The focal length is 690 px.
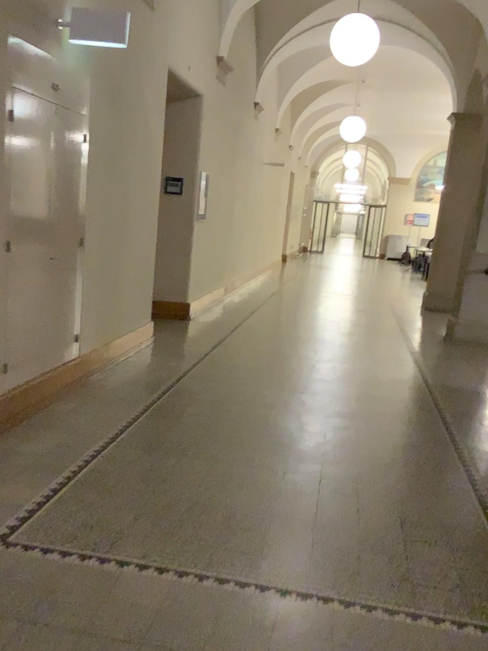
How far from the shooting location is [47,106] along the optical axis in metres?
4.21

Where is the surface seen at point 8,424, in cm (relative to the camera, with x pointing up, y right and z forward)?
(-59, -141, 405)

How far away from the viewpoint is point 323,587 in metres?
2.61

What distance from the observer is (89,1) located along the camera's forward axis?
4630 millimetres

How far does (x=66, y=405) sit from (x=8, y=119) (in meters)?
1.86

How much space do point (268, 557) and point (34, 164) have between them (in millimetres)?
2682

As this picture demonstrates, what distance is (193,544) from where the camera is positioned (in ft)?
9.30

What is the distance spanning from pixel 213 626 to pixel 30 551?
2.69 ft

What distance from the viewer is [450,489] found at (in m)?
3.74

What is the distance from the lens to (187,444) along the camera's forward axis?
4.02 meters

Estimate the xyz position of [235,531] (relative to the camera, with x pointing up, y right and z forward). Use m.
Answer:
(-0.90, -0.04, 2.98)

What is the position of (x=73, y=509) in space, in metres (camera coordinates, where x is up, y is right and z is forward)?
(-0.83, -0.77, 3.06)

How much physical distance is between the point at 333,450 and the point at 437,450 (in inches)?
28.7

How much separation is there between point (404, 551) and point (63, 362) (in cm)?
284

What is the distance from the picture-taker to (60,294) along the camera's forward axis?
470cm

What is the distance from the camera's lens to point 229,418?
457cm

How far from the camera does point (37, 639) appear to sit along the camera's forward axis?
6.96 feet
